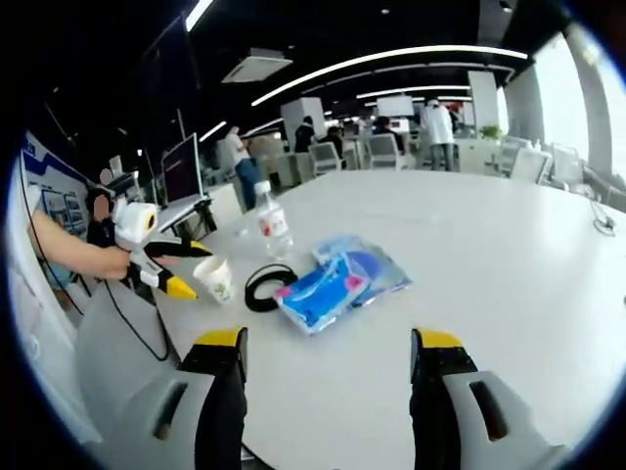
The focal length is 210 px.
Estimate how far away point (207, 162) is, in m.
4.326
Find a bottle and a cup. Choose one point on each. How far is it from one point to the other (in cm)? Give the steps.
Bottle: pixel (272, 224), depth ≈ 42.3 cm
Cup: pixel (213, 273), depth ≈ 32.3 cm
Difference across the image ≈ 12.5 cm
Depth difference = 42.3 - 32.3 = 10.0 cm
Total distance = √(difference across the image² + depth difference²) = √(12.5² + 10.0²) = 16.0 cm
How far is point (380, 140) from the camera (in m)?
2.483
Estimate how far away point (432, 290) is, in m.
0.295
